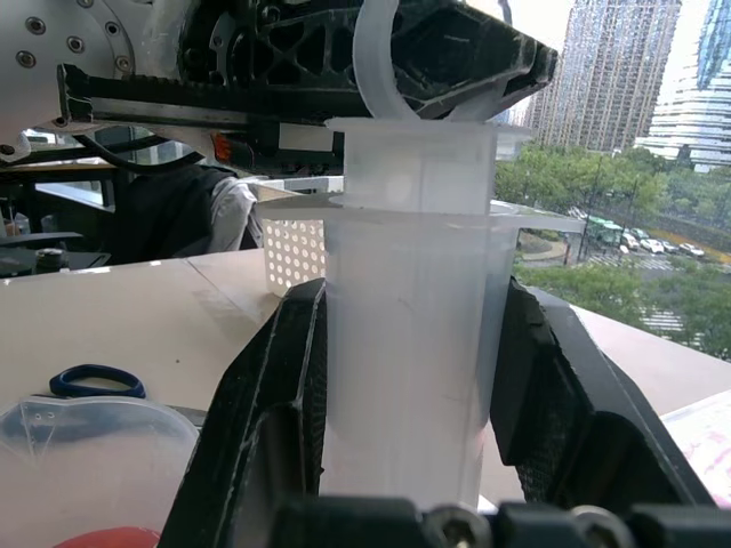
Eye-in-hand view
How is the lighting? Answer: Bright daylight comes through the window, leaving the outdoor view somewhat washed out.
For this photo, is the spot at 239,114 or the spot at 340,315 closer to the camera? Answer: the spot at 340,315
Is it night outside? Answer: No, it's daytime.
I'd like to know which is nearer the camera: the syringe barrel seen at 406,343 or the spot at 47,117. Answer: the syringe barrel seen at 406,343
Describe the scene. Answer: Black gripper jaws hold a translucent plastic cylinder with a wide flange, while another robotic gripper is at the top of a second piece inside it. Behind them is a pale table with a clear container and a dark blue handle. A window on the right looks out on trees, parked cars and tall buildings.
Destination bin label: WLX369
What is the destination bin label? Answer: The destination bin label is WLX369.
